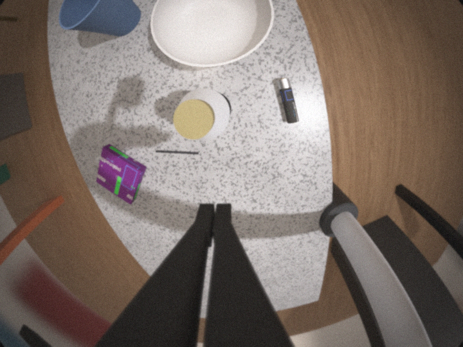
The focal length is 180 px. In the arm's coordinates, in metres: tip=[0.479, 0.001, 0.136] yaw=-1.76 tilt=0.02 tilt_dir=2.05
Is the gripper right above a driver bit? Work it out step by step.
Driver bit: at (177, 152)
Going straight down, the gripper lands at: (227, 138)
Offset right in the image ≈ -0.081 m
Offset up in the image ≈ -0.021 m
Image right, in the arm's axes = (cos(yaw), sin(yaw)) = (cos(-1.76), sin(-1.76)) = (-0.188, -0.982)
Image up, in the arm's axes = (-sin(yaw), cos(yaw)) = (0.982, -0.188)
Move = offset right × image right + offset up × image up = -0.081 × (-0.188, -0.982) + (-0.021) × (0.982, -0.188) = (-0.005, 0.083) m
Target = tip + move = (0.479, 0.001) + (-0.005, 0.083) = (0.474, 0.084) m
Length of the move = √((-0.005)² + 0.083²) = 0.083 m
Lined up (within 0.02 m)? 0.083 ≥ 0.02, so no
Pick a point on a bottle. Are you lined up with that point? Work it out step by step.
Bottle: at (201, 115)
Going straight down, the gripper lands at: (227, 138)
Offset right in the image ≈ -0.012 m
Offset up in the image ≈ 0.048 m
Image right, in the arm's axes = (cos(yaw), sin(yaw)) = (cos(-1.76), sin(-1.76)) = (-0.188, -0.982)
Image up, in the arm's axes = (-sin(yaw), cos(yaw)) = (0.982, -0.188)
Move = offset right × image right + offset up × image up = -0.012 × (-0.188, -0.982) + 0.048 × (0.982, -0.188) = (0.049, 0.003) m
Target = tip + move = (0.479, 0.001) + (0.049, 0.003) = (0.528, 0.004) m
Length of the move = √(0.049² + 0.003²) = 0.049 m
Lined up (within 0.02 m)? 0.049 ≥ 0.02, so no
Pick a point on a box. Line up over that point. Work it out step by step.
Box: at (119, 173)
Going straight down, the gripper lands at: (227, 138)
Offset right in the image ≈ -0.189 m
Offset up in the image ≈ -0.048 m
Image right, in the arm's axes = (cos(yaw), sin(yaw)) = (cos(-1.76), sin(-1.76)) = (-0.188, -0.982)
Image up, in the arm's axes = (-sin(yaw), cos(yaw)) = (0.982, -0.188)
Move = offset right × image right + offset up × image up = -0.189 × (-0.188, -0.982) + (-0.048) × (0.982, -0.188) = (-0.012, 0.195) m
Target = tip + move = (0.479, 0.001) + (-0.012, 0.195) = (0.467, 0.196) m
Length of the move = √((-0.012)² + 0.195²) = 0.195 m
Lined up already (within 0.02 m)? 0.195 ≥ 0.02, so no
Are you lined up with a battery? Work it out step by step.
Battery: at (288, 100)
Going straight down, the gripper lands at: (227, 138)
Offset right in the image ≈ 0.085 m
Offset up in the image ≈ 0.060 m
Image right, in the arm's axes = (cos(yaw), sin(yaw)) = (cos(-1.76), sin(-1.76)) = (-0.188, -0.982)
Image up, in the arm's axes = (-sin(yaw), cos(yaw)) = (0.982, -0.188)
Move = offset right × image right + offset up × image up = 0.085 × (-0.188, -0.982) + 0.060 × (0.982, -0.188) = (0.043, -0.095) m
Target = tip + move = (0.479, 0.001) + (0.043, -0.095) = (0.522, -0.094) m
Length of the move = √(0.043² + (-0.095)²) = 0.104 m
Lined up (within 0.02 m)? 0.104 ≥ 0.02, so no
